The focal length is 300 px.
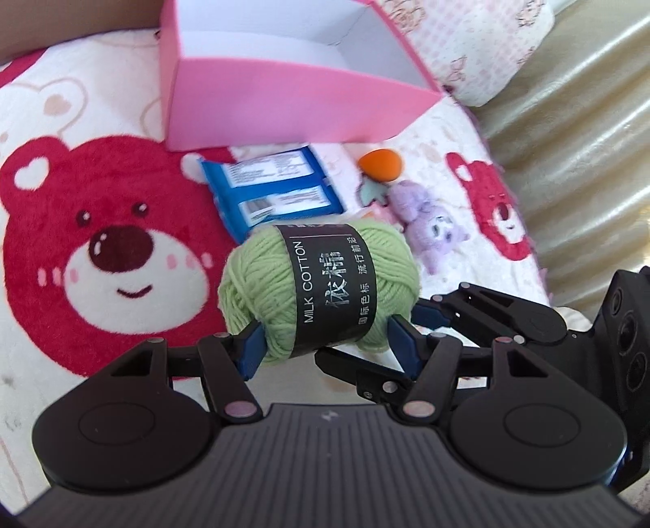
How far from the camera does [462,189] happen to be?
1.454ft

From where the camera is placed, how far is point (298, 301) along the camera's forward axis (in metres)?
0.126

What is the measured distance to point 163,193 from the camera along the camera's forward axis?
221mm

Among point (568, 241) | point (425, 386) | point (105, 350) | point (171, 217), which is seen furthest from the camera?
point (568, 241)

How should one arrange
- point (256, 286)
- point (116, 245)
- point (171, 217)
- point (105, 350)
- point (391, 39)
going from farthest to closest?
point (391, 39) > point (171, 217) > point (116, 245) > point (105, 350) > point (256, 286)

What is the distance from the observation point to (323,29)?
1.188 feet

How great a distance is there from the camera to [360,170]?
0.345 metres

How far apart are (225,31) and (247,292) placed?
0.371 metres

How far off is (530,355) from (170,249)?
23.2 centimetres

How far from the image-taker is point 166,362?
80 millimetres

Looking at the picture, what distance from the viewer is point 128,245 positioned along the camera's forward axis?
0.193m

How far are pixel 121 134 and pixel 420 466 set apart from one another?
0.300 metres

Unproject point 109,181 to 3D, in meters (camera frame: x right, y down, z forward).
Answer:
(-0.179, -0.057, 0.197)

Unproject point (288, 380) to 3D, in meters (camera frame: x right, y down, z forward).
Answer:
(-0.030, 0.102, 0.220)

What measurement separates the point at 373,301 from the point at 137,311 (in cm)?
16.4

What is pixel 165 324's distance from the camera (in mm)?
192

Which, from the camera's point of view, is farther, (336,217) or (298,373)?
(336,217)

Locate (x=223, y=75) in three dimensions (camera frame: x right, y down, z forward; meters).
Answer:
(-0.071, -0.120, 0.174)

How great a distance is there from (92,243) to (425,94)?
1.119 feet

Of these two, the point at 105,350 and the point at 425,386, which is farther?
the point at 105,350

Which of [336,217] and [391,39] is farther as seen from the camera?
[391,39]

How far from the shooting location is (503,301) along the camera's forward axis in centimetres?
18.0

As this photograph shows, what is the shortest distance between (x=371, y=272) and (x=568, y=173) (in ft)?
2.710
